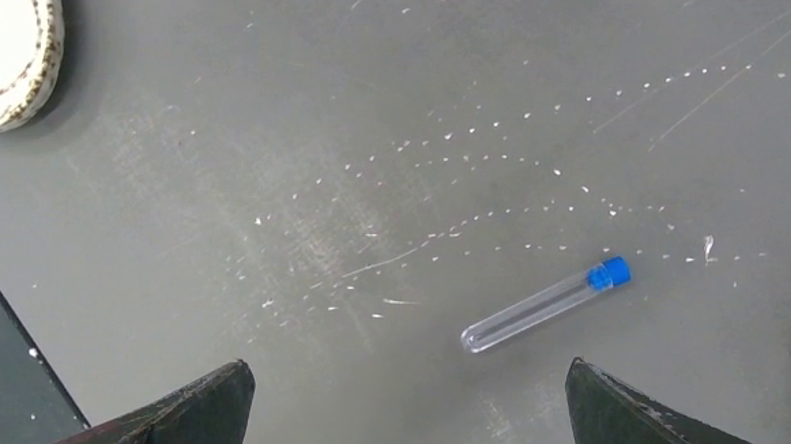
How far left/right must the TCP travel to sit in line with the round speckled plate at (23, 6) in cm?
19.0 cm left.
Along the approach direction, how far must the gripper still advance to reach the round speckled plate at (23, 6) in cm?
19.7 cm.
